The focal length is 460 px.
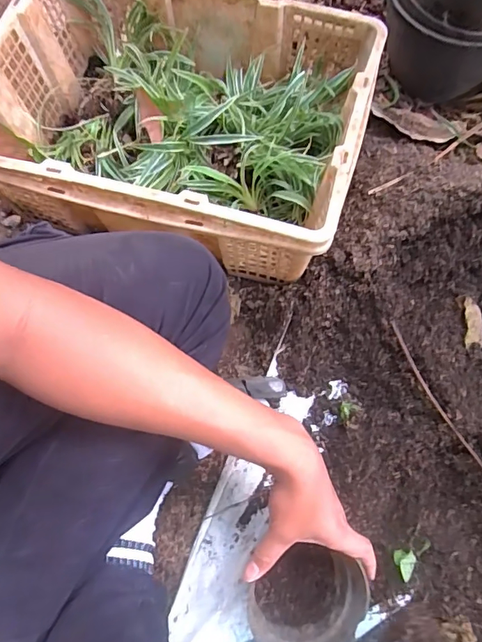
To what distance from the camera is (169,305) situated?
41.8 cm

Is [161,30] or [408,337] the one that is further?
[161,30]

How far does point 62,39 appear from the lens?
0.698 metres

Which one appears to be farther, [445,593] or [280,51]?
[280,51]

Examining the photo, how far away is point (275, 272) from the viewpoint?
634 mm

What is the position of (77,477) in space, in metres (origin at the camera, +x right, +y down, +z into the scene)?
(-0.144, 0.139, 0.410)

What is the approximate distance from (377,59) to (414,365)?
1.277ft

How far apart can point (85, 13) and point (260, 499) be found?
2.409 feet

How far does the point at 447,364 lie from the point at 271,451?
0.960ft

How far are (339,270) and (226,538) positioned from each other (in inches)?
14.45

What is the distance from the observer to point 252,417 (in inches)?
15.79

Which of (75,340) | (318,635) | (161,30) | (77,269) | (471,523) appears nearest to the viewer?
(75,340)

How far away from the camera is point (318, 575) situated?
0.513 m

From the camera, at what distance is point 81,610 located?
421 millimetres

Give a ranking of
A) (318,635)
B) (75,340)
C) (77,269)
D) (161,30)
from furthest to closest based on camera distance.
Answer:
(161,30) > (318,635) > (77,269) > (75,340)

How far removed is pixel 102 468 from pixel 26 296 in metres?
0.174

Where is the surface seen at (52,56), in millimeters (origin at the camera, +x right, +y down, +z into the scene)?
(-263, -370, 654)

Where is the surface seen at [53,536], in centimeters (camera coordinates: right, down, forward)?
(-16.3, 18.8, 40.5)

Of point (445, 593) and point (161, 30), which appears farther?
point (161, 30)

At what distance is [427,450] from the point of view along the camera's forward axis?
552 mm

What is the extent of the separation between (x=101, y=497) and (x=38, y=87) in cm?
56.7

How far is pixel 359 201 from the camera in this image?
0.658m

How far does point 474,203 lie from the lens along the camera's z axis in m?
0.569
